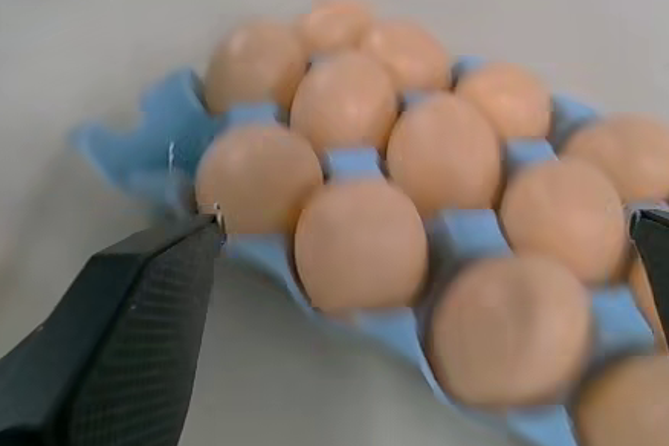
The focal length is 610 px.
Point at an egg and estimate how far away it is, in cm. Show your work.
Position in the image: (509, 333)
Edges: (428, 332), (590, 332)
Apparent size = 590 − 428 = 162 px
Actual size ≈ 4.5 cm
Distance from the camera = focal length × actual size ÷ apparent size = 610 × 4.5 ÷ 162 = 16.9 cm
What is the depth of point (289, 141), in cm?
20.1
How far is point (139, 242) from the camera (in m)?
0.08
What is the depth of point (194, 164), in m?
0.23
